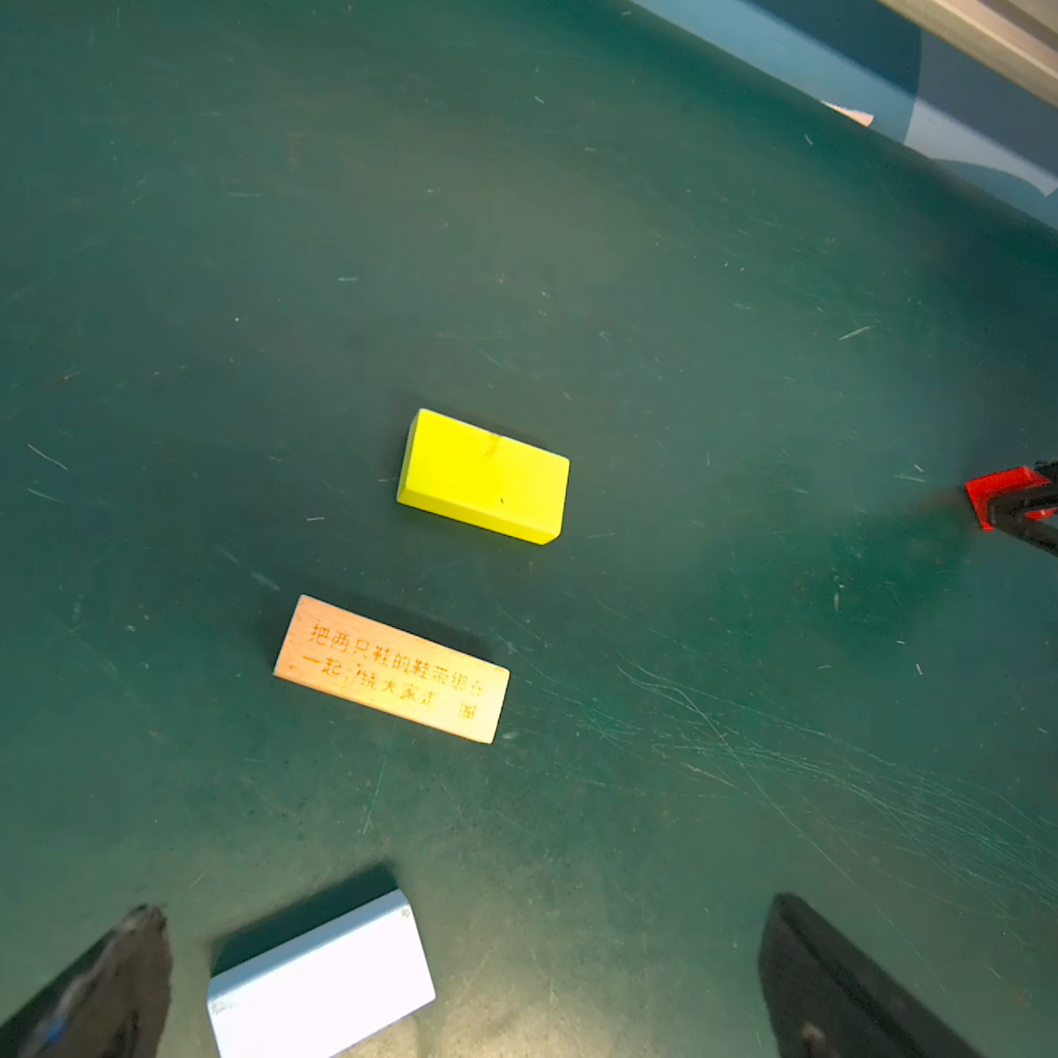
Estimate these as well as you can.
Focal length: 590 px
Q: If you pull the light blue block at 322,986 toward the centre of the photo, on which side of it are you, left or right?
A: right
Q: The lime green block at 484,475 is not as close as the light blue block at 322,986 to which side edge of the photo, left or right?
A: left
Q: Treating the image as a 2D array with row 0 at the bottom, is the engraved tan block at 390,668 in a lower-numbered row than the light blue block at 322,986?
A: no
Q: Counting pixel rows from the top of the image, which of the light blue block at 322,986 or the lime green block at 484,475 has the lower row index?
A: the lime green block
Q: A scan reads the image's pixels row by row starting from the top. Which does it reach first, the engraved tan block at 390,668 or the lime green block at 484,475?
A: the lime green block
